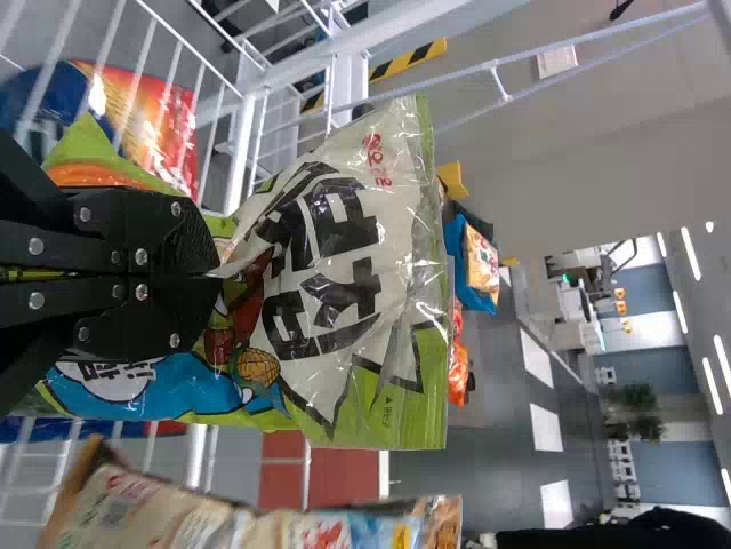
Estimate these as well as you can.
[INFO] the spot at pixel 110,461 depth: 23.2 cm
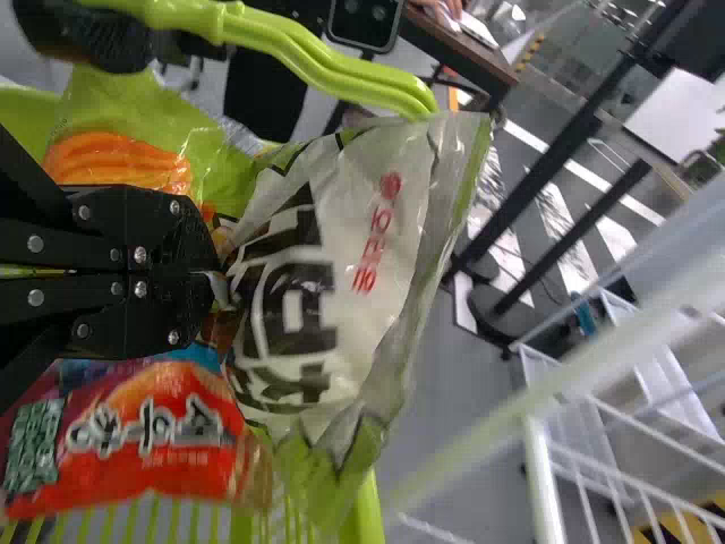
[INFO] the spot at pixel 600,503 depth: 160.4 cm
